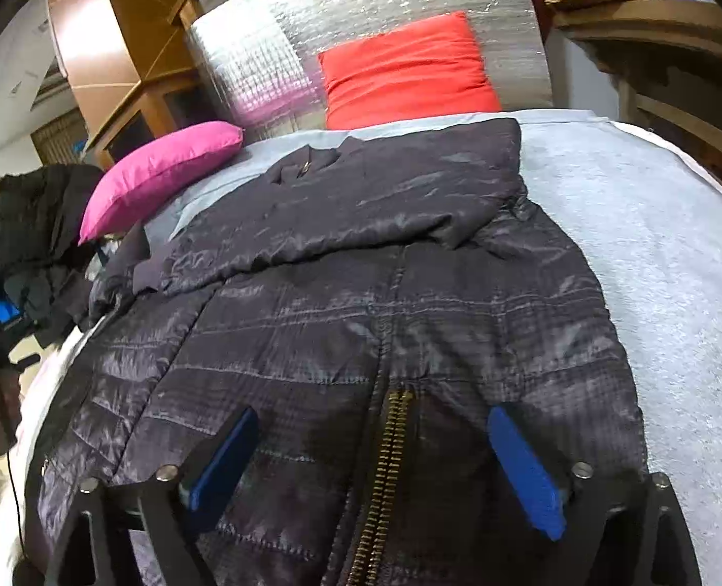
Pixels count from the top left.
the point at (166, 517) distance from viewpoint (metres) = 0.05
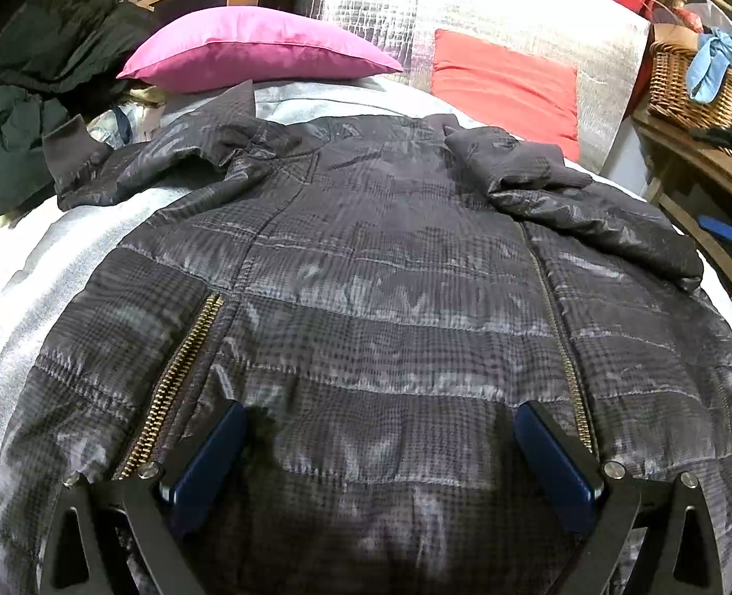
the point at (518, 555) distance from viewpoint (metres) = 0.06
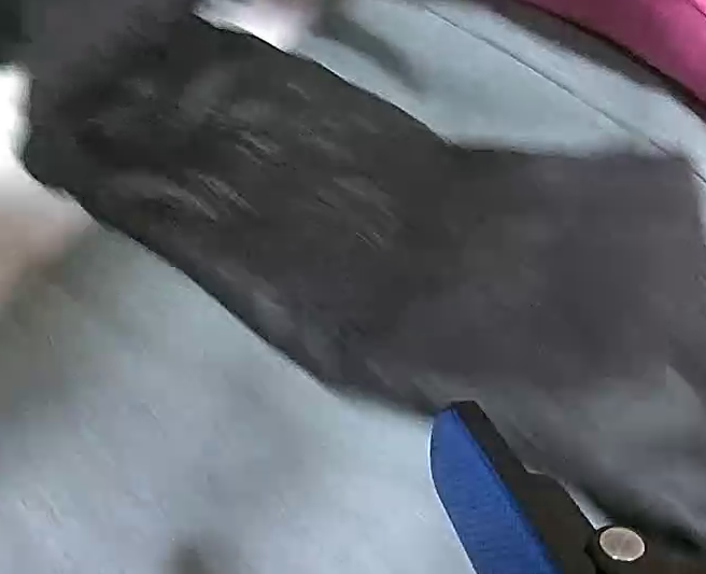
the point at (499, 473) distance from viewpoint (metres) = 0.09
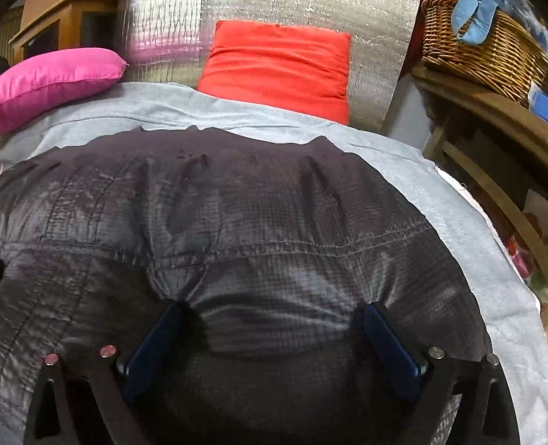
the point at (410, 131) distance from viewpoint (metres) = 0.68
